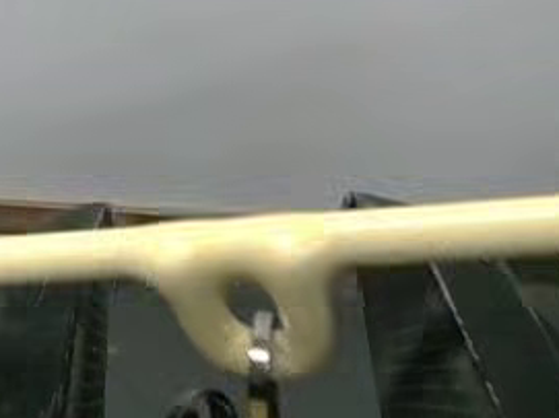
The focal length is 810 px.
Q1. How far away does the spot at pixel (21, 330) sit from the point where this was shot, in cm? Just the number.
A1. 7.0

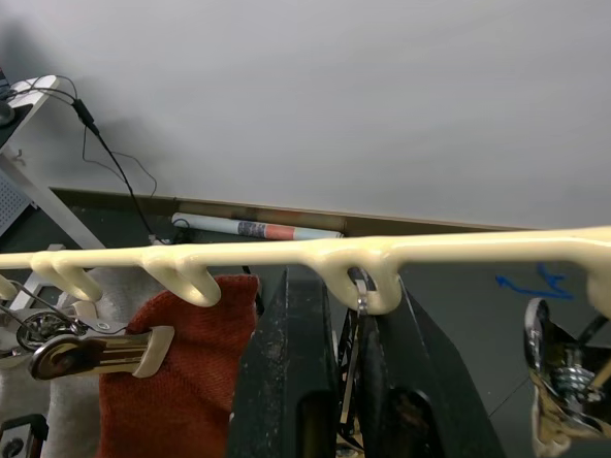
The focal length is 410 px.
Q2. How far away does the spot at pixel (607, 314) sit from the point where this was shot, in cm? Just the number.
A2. 6.5

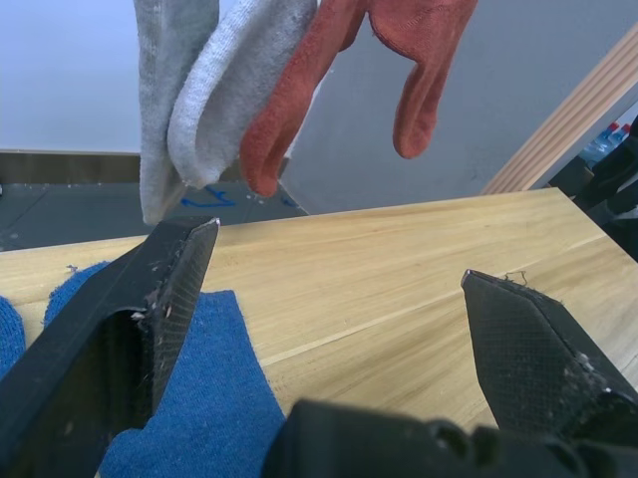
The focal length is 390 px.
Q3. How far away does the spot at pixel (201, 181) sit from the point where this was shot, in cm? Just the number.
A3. 21.3

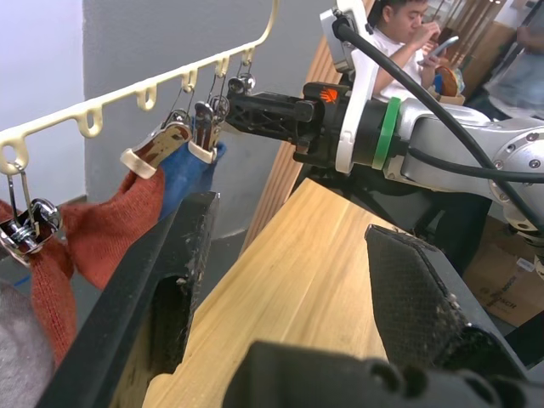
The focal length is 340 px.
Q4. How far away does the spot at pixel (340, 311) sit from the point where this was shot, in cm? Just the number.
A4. 46.1

